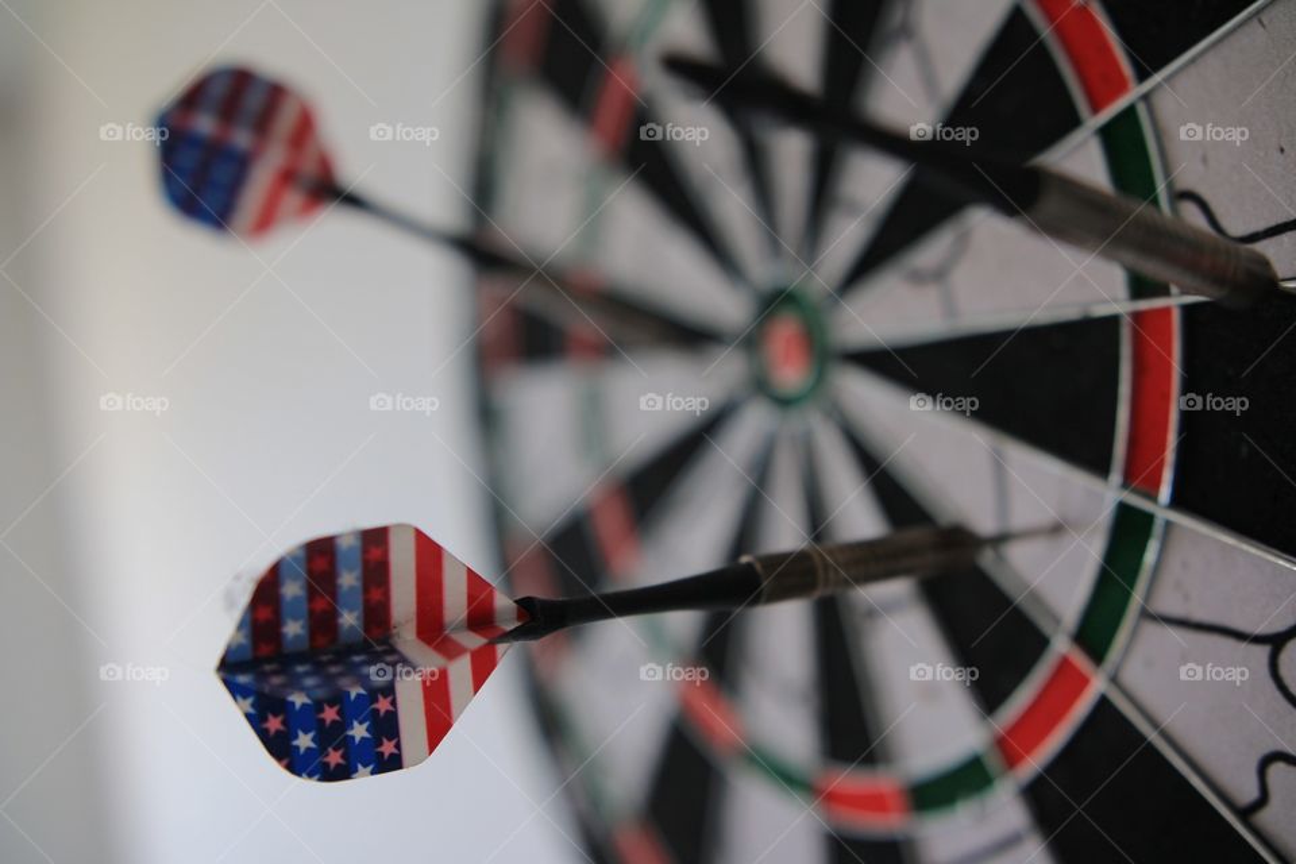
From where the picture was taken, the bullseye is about 16in away.
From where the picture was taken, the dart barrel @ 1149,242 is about 11in away.
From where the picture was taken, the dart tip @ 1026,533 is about 14in away.
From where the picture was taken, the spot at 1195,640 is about 13in away.
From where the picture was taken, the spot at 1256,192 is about 12in away.
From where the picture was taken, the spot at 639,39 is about 17in away.
